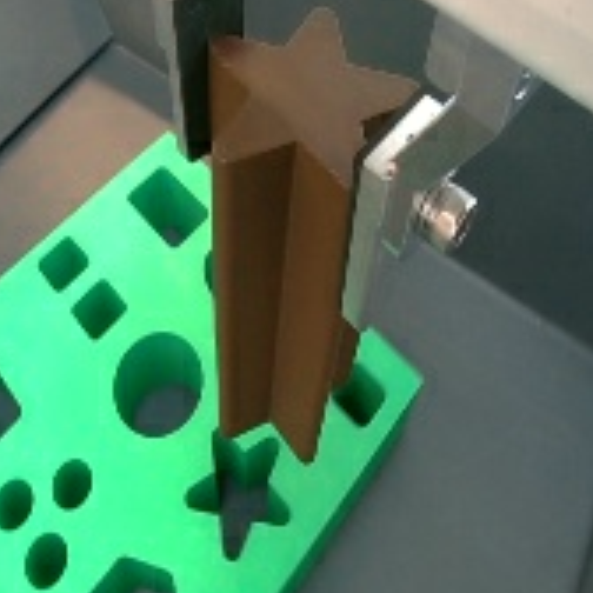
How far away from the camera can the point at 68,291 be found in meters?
0.343

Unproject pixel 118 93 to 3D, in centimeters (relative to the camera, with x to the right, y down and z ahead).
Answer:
(-16.4, -14.0, 49.8)

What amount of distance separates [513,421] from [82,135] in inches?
15.15

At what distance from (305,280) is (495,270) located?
1.020 feet

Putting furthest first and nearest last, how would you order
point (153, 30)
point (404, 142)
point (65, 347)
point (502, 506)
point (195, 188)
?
1. point (153, 30)
2. point (195, 188)
3. point (502, 506)
4. point (65, 347)
5. point (404, 142)

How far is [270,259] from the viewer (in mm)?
147

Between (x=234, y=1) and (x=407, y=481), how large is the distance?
27.0cm

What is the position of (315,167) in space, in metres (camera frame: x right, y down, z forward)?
(0.004, -0.022, 0.126)

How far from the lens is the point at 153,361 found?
350 millimetres

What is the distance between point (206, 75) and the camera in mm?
153

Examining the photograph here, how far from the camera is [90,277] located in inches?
13.72

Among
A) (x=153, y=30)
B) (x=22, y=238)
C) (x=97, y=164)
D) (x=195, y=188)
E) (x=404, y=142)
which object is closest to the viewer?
(x=404, y=142)

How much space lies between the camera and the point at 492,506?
0.351 m

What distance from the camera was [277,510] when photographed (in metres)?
0.308

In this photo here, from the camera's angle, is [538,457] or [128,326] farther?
[538,457]

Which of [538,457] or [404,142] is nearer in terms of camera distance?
[404,142]

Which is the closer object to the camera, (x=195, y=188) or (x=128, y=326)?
(x=128, y=326)

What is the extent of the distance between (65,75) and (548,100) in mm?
401

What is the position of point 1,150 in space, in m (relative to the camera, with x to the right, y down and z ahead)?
(-0.255, -0.095, 0.459)

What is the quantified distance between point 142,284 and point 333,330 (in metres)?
0.230

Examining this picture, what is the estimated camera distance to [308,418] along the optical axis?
173 millimetres

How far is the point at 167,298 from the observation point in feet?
1.131

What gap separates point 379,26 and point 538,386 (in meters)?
0.217
